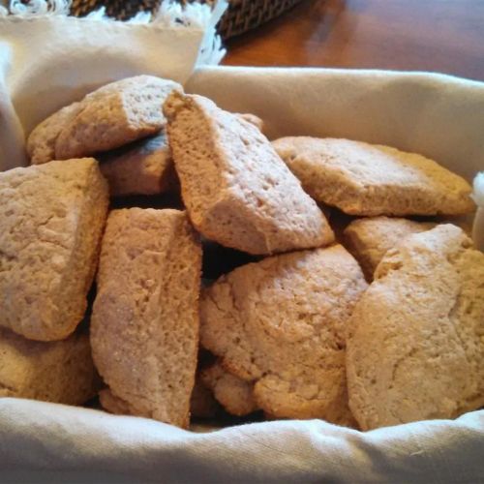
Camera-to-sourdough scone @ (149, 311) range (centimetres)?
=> ~34.5 cm
